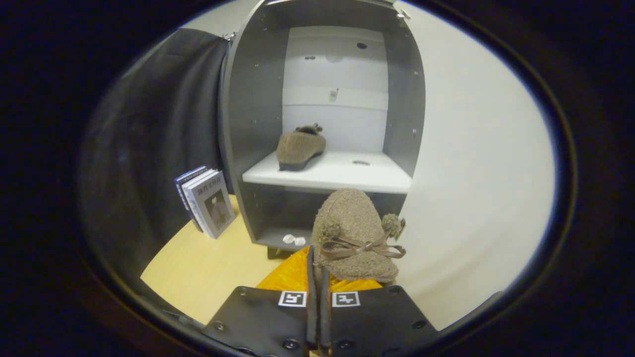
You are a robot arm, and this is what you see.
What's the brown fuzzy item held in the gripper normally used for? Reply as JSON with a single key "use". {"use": "worn on the foot as a slipper or shoe"}
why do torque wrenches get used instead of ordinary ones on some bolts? They let you tighten a bolt to a set torque so it's neither too loose nor over-tightened.
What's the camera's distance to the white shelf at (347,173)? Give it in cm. Maybe 29.8 cm.
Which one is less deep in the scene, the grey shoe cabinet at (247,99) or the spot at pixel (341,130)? The grey shoe cabinet at (247,99) is closest.
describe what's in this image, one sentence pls A gripper holds a fuzzy brown slipper with a bow in front of an open grey cabinet that has a similar slipper on its white shelf, with a few books standing to the left.
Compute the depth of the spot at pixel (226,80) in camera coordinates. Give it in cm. About 18.3 cm from the camera.
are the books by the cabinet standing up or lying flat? standing up
